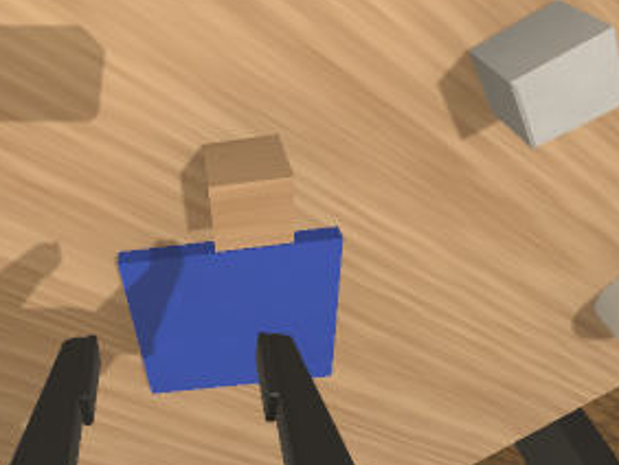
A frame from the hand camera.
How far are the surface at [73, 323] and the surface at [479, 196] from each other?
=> Straight line: 7.3 in.
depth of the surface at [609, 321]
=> Roughly 11.6 in.
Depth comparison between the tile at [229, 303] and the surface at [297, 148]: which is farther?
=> That's the tile at [229, 303].
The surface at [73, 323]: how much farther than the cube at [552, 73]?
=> 2.3 in.
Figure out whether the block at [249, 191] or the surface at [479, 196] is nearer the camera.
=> The block at [249, 191] sits closer.
